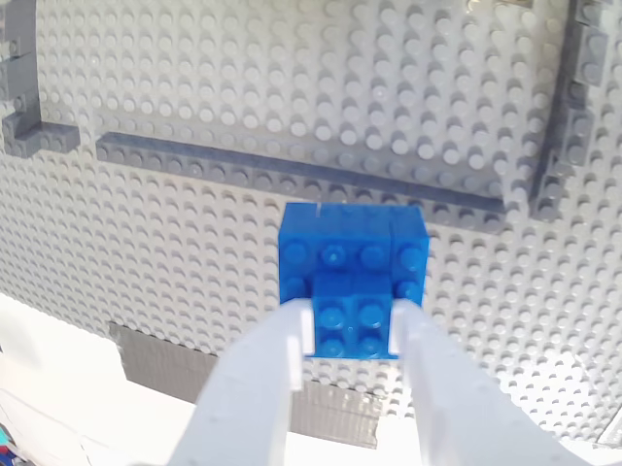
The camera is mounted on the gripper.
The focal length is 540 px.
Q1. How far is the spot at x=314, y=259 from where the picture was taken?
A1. 0.120m

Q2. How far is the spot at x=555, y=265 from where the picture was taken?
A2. 0.173m

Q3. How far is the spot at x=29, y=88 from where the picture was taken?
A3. 0.178m

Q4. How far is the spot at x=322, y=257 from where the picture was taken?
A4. 0.120m

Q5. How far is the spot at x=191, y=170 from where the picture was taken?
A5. 0.172m

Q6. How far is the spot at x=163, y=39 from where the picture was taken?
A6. 0.162m

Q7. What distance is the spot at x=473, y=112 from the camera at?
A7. 0.155m

